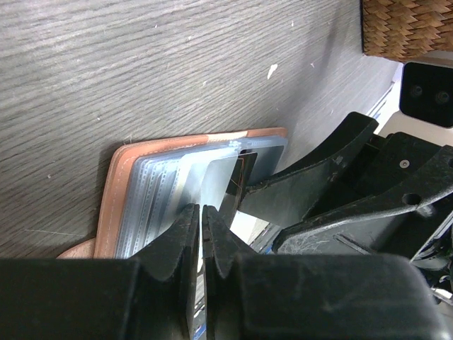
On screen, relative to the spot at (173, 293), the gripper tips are higher.
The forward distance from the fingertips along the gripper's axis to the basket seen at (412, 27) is 6.2 inches.
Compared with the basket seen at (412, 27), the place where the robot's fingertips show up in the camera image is lower.
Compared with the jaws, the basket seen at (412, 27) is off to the right.
